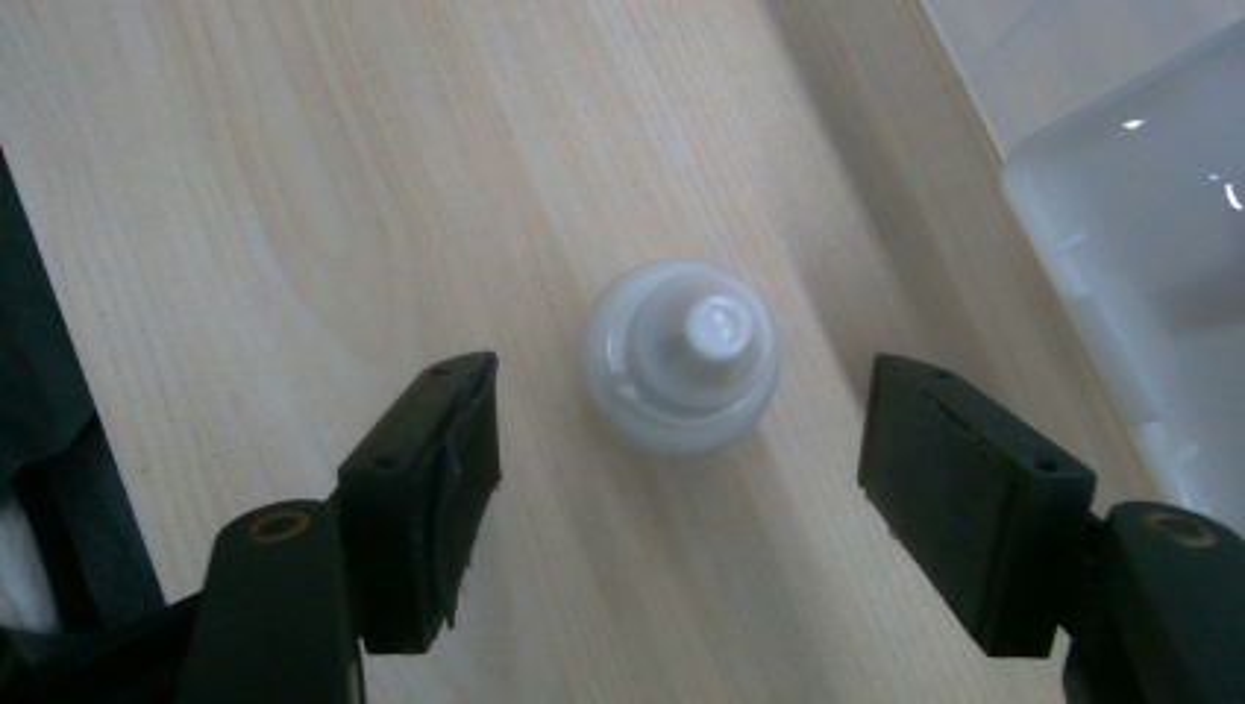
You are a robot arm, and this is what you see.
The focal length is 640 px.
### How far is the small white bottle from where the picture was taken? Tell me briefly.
That's 0.143 metres.

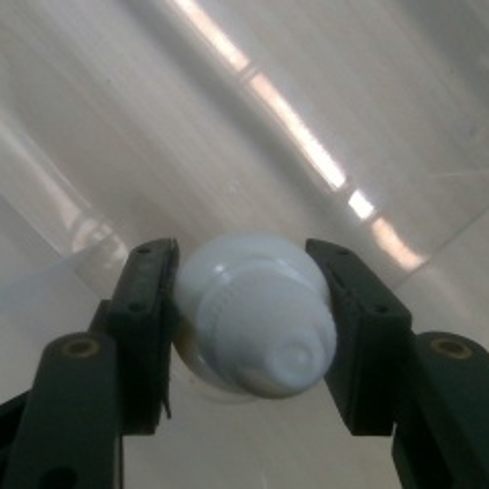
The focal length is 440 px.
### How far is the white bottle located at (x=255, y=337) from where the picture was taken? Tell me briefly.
That's 0.070 metres.

